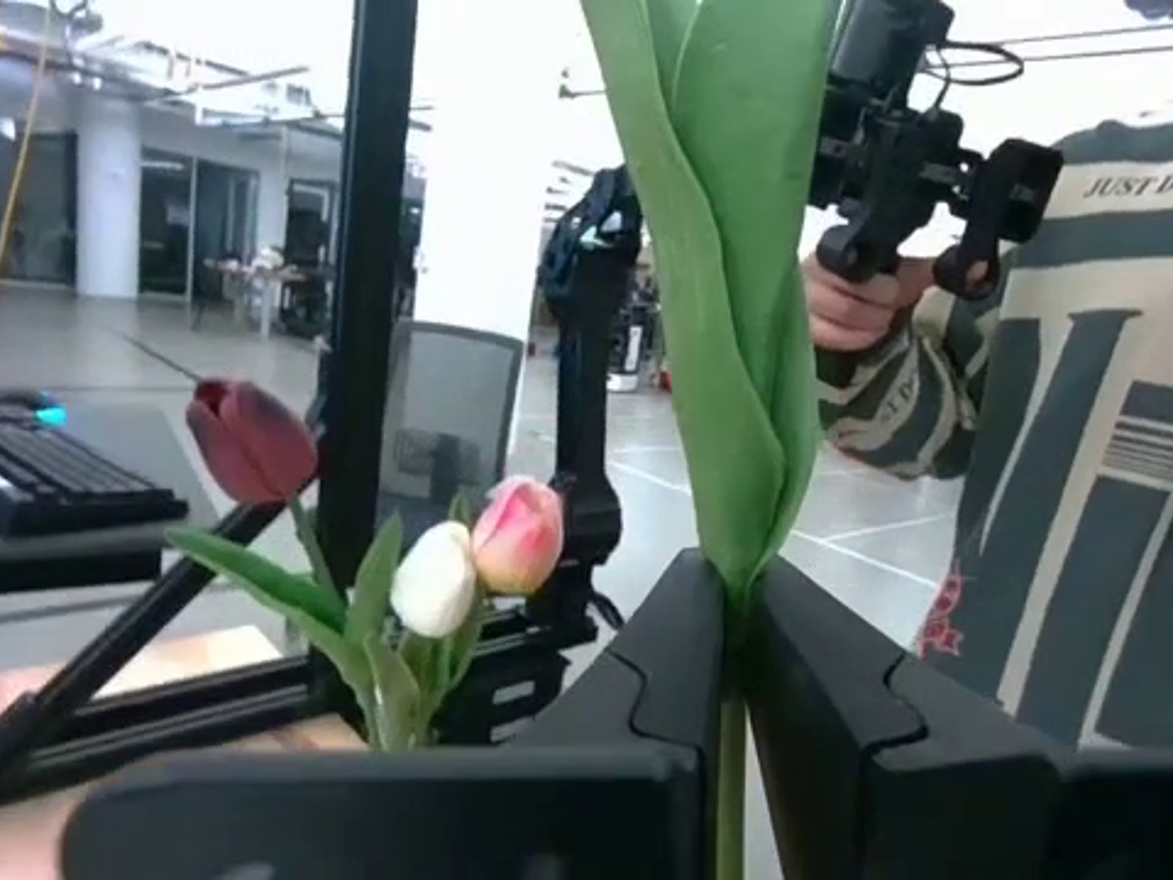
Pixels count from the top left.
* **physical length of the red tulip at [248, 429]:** 4.8 cm.
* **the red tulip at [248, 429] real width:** 3.4 cm.
